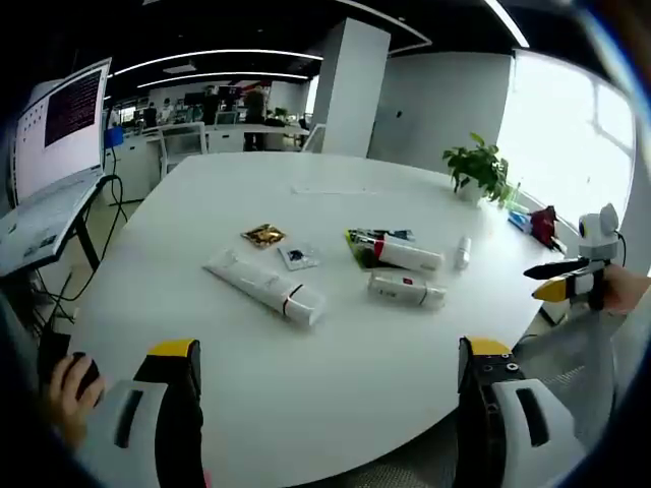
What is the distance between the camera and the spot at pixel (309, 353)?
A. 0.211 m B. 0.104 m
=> A.
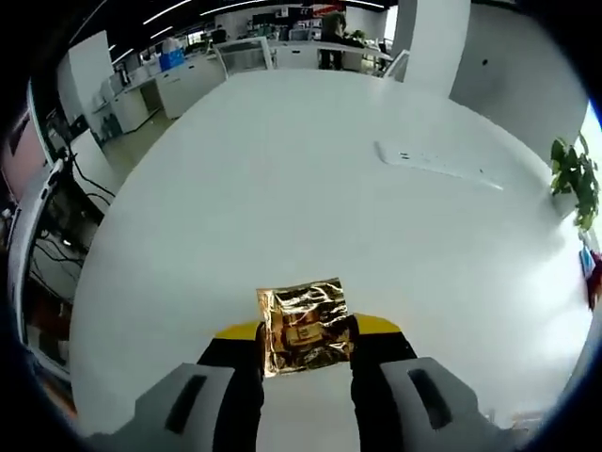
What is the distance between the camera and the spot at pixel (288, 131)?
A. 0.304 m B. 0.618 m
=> A.
